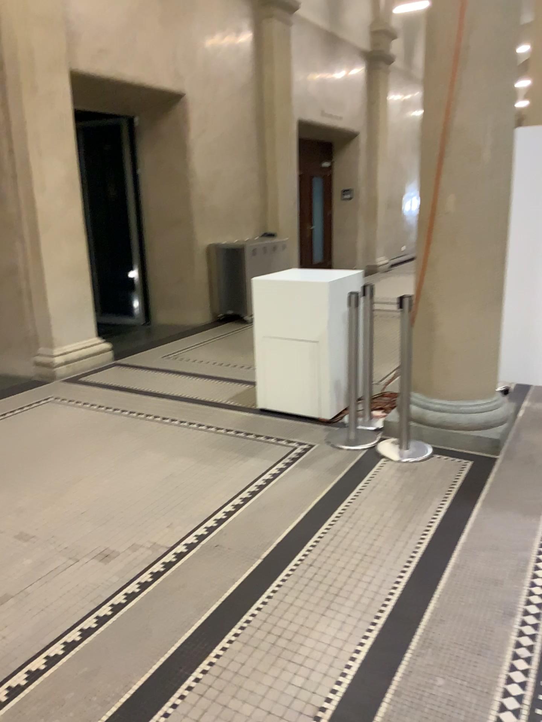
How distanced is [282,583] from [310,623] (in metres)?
0.26

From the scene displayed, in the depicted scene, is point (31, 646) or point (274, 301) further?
point (274, 301)

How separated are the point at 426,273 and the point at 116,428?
89.6 inches

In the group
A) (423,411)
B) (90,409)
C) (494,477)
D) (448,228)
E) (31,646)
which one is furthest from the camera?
(90,409)

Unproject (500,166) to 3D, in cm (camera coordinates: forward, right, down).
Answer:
(339, 129, -105)

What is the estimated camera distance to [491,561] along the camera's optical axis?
2516 mm

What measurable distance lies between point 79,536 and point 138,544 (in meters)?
0.30

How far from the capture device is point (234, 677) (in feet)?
6.41

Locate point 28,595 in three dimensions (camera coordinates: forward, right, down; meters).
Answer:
(2.39, -0.96, 0.96)

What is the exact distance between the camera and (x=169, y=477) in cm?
338

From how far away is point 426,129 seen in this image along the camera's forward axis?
361 cm

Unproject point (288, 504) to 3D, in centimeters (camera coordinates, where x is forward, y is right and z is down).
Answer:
(304, 9, 77)

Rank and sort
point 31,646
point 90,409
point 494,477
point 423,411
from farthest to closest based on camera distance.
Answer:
point 90,409
point 423,411
point 494,477
point 31,646

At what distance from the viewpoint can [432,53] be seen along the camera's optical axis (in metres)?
3.46

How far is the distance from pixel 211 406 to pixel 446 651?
8.99ft

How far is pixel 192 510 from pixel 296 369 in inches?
59.2

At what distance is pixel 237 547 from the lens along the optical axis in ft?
8.81

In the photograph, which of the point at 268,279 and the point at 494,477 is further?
the point at 268,279

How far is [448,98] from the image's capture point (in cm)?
335

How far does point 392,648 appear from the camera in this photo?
2.05 m

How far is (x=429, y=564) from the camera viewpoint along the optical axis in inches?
99.1

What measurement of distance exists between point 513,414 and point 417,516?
138 cm
